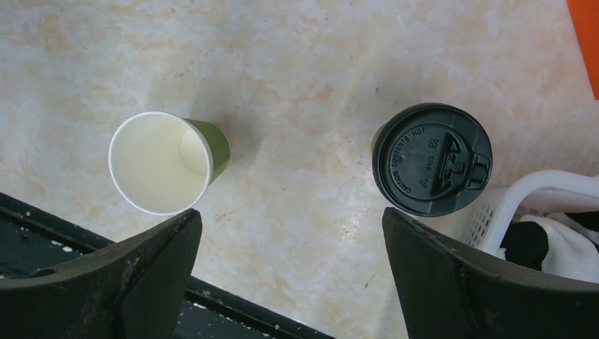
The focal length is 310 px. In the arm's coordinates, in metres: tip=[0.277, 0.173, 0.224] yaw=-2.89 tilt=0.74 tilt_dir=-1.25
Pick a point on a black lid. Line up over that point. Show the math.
Black lid: at (431, 150)
Where the gripper would land: (305, 165)
Gap right in the image ≈ 0.099 m
Gap up in the image ≈ 0.026 m
Image right, in the arm's axes = (cos(yaw), sin(yaw)) = (cos(-2.89), sin(-2.89)) = (-0.969, -0.249)
Image up, in the arm's axes = (-sin(yaw), cos(yaw)) = (0.249, -0.969)
Move = gap right * image right + gap up * image up = 0.099 * (-0.969, -0.249) + 0.026 * (0.249, -0.969) = (-0.089, -0.050) m
Goal = tip + move = (0.277, 0.173) + (-0.089, -0.050) = (0.188, 0.123) m
Length of the move = sqrt((-0.089)^2 + (-0.050)^2) = 0.102 m
Already lined up (within 0.02 m)? 0.102 >= 0.02, so no
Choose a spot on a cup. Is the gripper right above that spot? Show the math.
Cup: at (169, 151)
Where the gripper would land: (305, 165)
Gap right in the image ≈ -0.157 m
Gap up in the image ≈ 0.015 m
Image right, in the arm's axes = (cos(yaw), sin(yaw)) = (cos(-2.89), sin(-2.89)) = (-0.969, -0.249)
Image up, in the arm's axes = (-sin(yaw), cos(yaw)) = (0.249, -0.969)
Move = gap right * image right + gap up * image up = -0.157 * (-0.969, -0.249) + 0.015 * (0.249, -0.969) = (0.156, 0.025) m
Goal = tip + move = (0.277, 0.173) + (0.156, 0.025) = (0.433, 0.198) m
Length of the move = sqrt(0.156^2 + 0.025^2) = 0.158 m
Lined up (within 0.02 m)? 0.158 >= 0.02, so no
